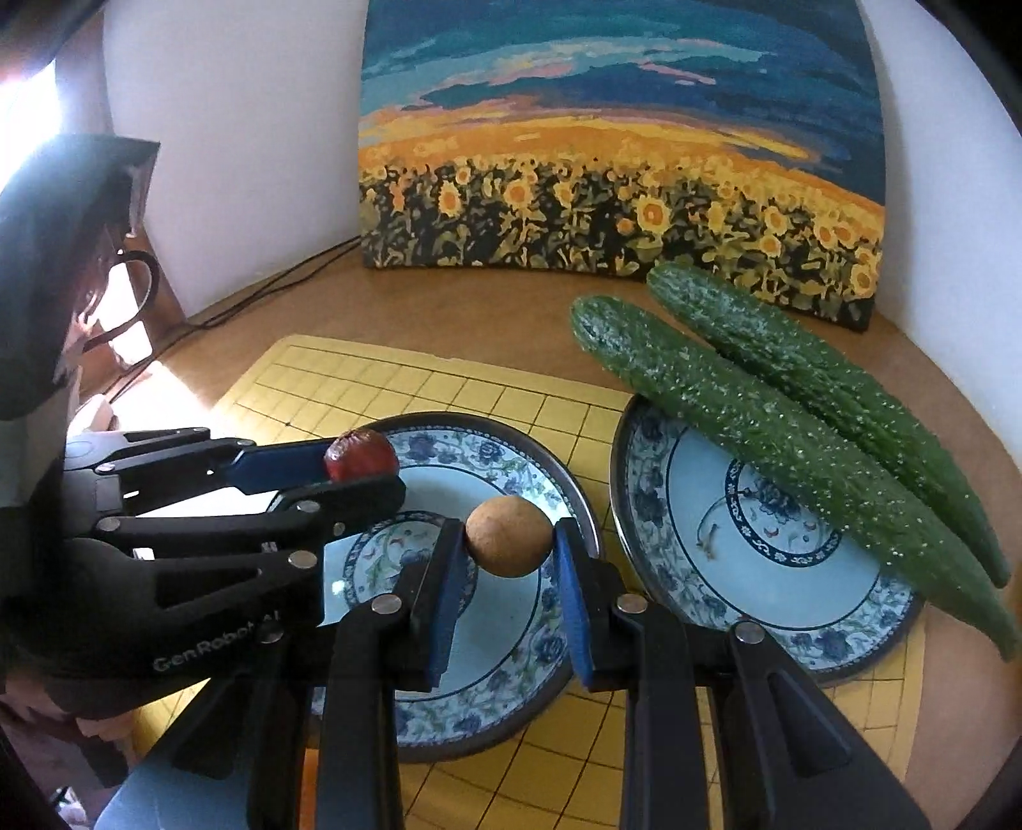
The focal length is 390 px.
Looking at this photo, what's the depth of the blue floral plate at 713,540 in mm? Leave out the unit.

138

